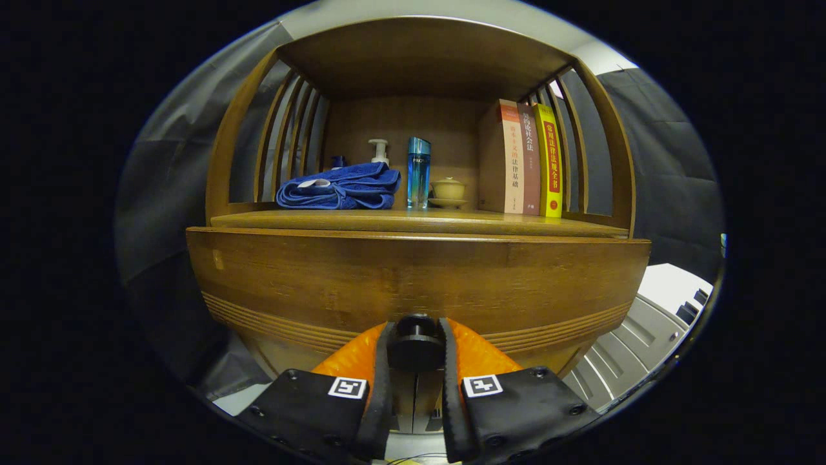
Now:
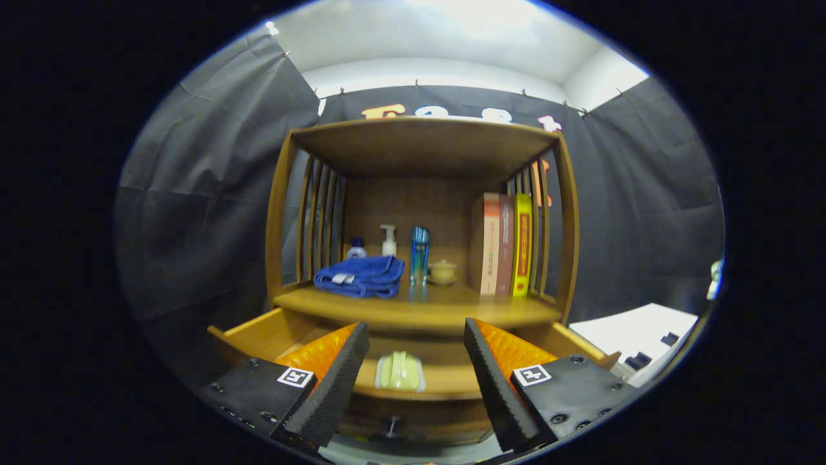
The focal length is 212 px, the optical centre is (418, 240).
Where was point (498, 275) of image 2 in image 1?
[525, 188]
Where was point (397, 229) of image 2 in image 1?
[390, 146]
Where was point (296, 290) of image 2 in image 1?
[249, 212]
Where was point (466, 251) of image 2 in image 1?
[475, 173]
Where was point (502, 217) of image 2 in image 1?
[523, 124]
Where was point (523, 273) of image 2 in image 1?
[555, 189]
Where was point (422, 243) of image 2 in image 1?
[421, 156]
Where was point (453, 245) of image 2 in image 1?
[460, 165]
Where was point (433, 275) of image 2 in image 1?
[437, 194]
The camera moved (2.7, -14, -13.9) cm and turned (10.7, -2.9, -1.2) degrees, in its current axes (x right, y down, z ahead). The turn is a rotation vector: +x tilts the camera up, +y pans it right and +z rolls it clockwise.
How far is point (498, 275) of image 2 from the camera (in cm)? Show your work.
Match in image 1: (525, 188)
Lens distortion: too large to triangulate
Depth ≈ 51.1 cm
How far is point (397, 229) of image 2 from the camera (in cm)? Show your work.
Match in image 1: (390, 146)
Lens distortion: too large to triangulate
Depth ≈ 70.6 cm
